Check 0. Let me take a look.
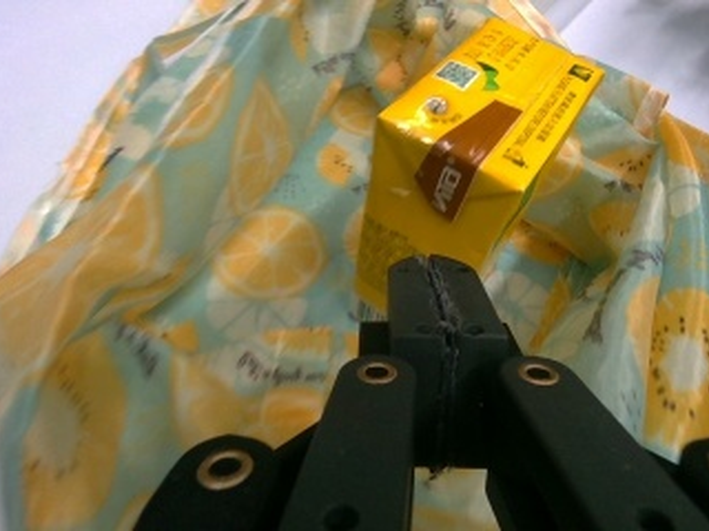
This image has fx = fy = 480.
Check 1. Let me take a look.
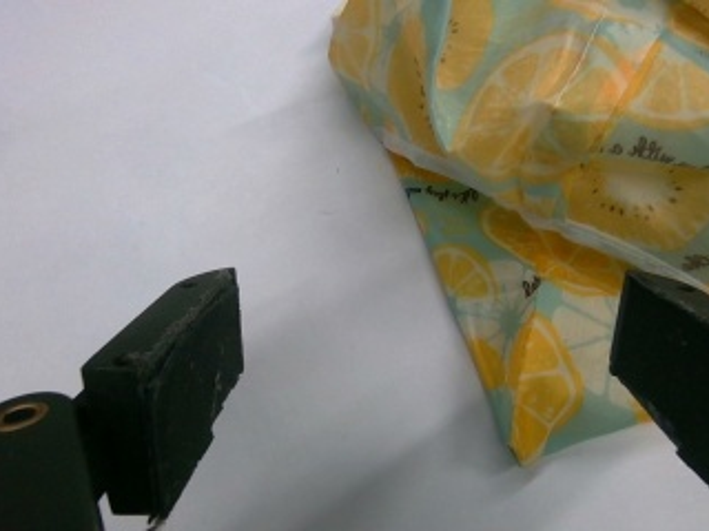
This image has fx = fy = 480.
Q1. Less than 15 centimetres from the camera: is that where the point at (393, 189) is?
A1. no

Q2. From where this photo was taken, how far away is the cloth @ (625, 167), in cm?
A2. 12.4 centimetres

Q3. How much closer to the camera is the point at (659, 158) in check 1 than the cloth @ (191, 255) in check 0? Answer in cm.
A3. 3.0 centimetres

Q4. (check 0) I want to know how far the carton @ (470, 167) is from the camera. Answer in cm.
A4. 12.8 centimetres

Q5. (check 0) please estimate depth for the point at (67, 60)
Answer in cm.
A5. 27.6 centimetres

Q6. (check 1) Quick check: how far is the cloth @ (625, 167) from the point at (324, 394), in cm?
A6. 11.1 centimetres

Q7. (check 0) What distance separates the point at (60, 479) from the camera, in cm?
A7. 11.3 centimetres

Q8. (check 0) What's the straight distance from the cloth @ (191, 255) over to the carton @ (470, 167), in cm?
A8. 8.4 centimetres

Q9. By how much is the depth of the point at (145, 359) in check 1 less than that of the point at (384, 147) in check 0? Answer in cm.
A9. 7.4 centimetres

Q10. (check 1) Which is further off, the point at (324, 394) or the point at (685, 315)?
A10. the point at (324, 394)

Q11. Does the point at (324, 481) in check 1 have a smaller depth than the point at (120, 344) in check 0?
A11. no

